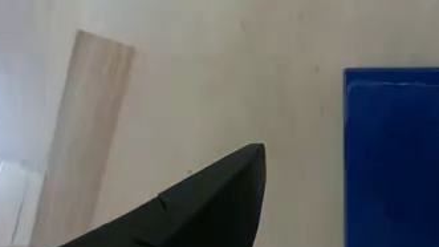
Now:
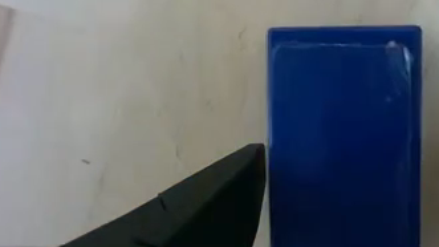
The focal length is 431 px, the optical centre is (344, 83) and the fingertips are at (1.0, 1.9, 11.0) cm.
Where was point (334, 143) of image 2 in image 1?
[397, 165]
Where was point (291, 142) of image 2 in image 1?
[360, 164]
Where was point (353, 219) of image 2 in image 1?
[412, 228]
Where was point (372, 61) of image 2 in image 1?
[431, 98]
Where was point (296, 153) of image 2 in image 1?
[364, 172]
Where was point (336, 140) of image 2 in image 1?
[399, 162]
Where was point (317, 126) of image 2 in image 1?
[384, 151]
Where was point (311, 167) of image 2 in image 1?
[376, 185]
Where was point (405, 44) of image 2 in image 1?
out of view
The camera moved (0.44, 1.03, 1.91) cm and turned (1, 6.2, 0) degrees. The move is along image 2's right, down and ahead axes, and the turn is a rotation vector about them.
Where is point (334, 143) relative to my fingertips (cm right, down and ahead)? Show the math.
In image 1: (397, 165)
Lens distortion: small
With the camera's turn undone = (397, 165) rotated by (-1, -6.2, 0) degrees = (350, 172)
Shift in y = 172 - 143 = 29 px
Pixels from centre = 172 - 83 = 89 px
Depth = (focal length * move down - pixels from centre * move ahead) / shift = (431 * 1.03 - 89 * 1.91) / 29 = (443.93 - 169.99) / 29 = 273.94 / 29 = 9.4 cm
Right of the camera = (x - centre x) * depth / focal length = (334 - 344) * 9.4 / 431 = -0.2 cm
Down from the camera = (y - centre y) * depth / focal length = (143 - 83) * 9.4 / 431 = 1.3 cm
From the fingertips = (right, down, depth) - fingertips = (-0.2, 1.3, 9.4) - (1.0, 1.9, 11.0) = (-1.2, -0.6, -1.6) cm
Between the fingers? maybe
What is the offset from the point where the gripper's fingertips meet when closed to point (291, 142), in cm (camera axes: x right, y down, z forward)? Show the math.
In image 1: (360, 164)
Lens distortion: small
With the camera's turn undone = (360, 164) rotated by (-1, -6.2, 0) degrees = (313, 172)
Shift in y = 172 - 142 = 30 px
Pixels from centre = 172 - 83 = 89 px
Depth = (focal length * move down - pixels from centre * move ahead) / shift = (431 * 1.03 - 89 * 1.91) / 30 = (443.93 - 169.99) / 30 = 273.94 / 30 = 9.1 cm
Right of the camera = (x - centre x) * depth / focal length = (291 - 344) * 9.1 / 431 = -1.1 cm
Down from the camera = (y - centre y) * depth / focal length = (142 - 83) * 9.1 / 431 = 1.2 cm
From the fingertips = (right, down, depth) - fingertips = (-1.1, 1.2, 9.1) - (1.0, 1.9, 11.0) = (-2.1, -0.7, -1.9) cm
Between the fingers? maybe
